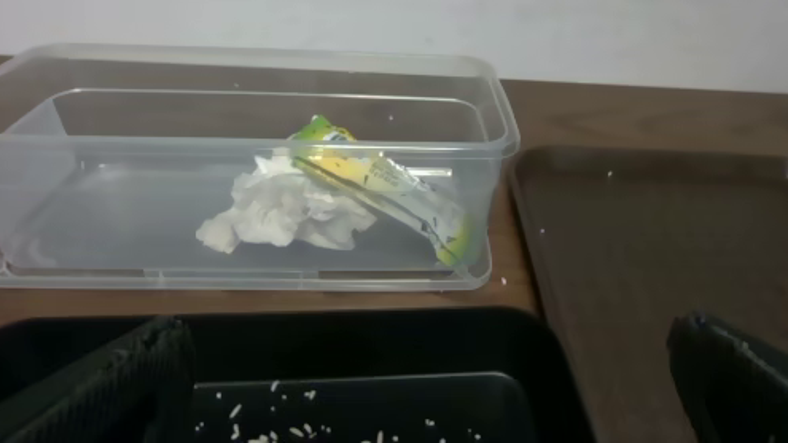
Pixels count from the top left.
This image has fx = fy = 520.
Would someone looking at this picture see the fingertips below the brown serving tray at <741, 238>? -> Yes.
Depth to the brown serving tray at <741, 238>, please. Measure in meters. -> I'd estimate 0.386m.
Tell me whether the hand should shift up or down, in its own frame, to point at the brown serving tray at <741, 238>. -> It's down.
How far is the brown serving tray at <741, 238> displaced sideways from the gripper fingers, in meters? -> Around 0.234m right.
